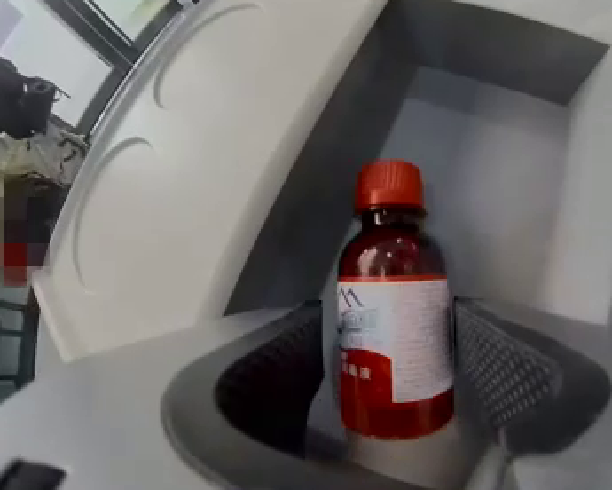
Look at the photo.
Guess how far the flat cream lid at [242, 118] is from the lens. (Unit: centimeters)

It's 10.4 cm away.

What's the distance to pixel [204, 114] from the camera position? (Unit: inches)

Around 4.5 in.

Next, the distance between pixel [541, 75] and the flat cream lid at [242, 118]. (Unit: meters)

It comes to 0.161 m.

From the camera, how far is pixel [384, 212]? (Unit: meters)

Roughly 0.106 m from the viewpoint.

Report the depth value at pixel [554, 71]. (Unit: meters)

0.081 m or so.

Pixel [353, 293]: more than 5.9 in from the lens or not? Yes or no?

no

